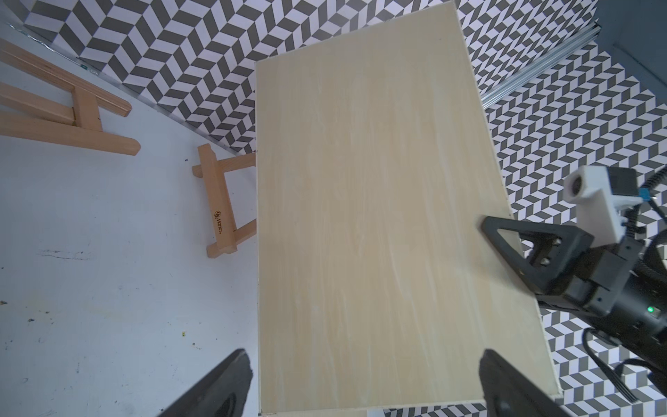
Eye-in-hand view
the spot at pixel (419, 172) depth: 28 centimetres
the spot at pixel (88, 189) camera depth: 30 centimetres
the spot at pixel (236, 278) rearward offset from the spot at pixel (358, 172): 15 centimetres
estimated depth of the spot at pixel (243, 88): 49 centimetres
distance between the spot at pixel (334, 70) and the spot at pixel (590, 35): 85 centimetres
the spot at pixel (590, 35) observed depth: 67 centimetres
